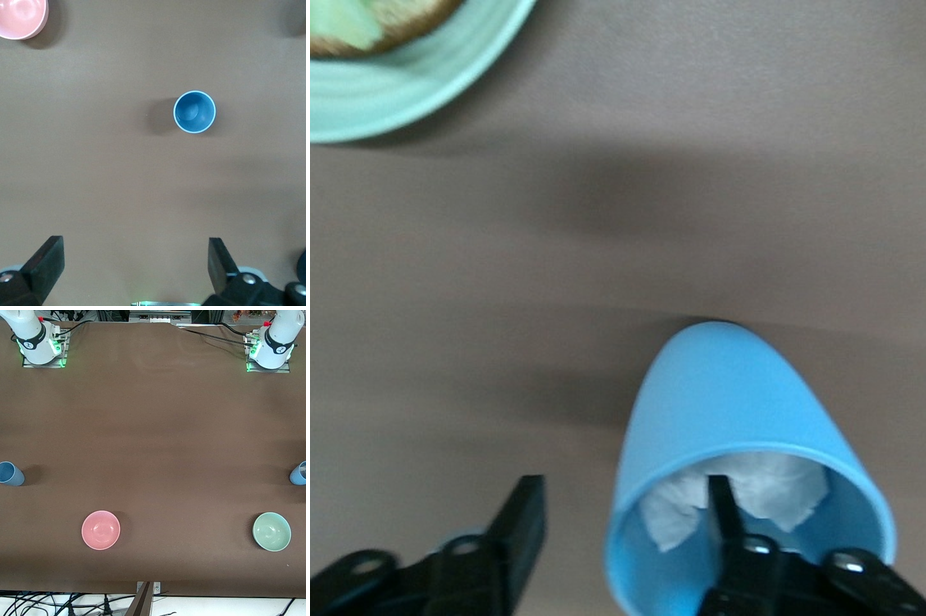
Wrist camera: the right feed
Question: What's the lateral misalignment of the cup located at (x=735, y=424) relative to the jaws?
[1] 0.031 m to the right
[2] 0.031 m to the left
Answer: [1] 0.031 m to the right

